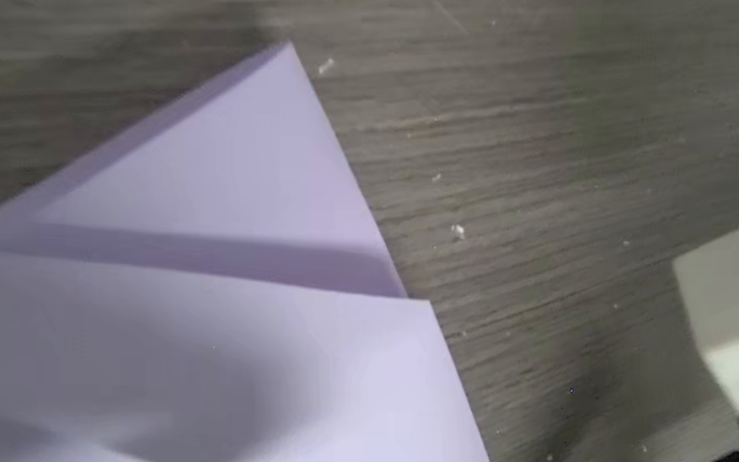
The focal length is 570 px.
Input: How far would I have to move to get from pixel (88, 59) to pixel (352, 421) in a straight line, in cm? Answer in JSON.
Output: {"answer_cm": 9.6}
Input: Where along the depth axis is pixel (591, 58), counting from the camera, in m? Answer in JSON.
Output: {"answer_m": 0.163}
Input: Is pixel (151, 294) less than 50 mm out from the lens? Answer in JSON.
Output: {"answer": false}
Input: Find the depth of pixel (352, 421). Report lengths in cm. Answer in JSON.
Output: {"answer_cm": 14.2}
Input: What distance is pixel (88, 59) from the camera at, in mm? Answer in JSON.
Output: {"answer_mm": 100}
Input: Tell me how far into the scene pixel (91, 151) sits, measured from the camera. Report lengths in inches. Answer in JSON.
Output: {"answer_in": 4.0}
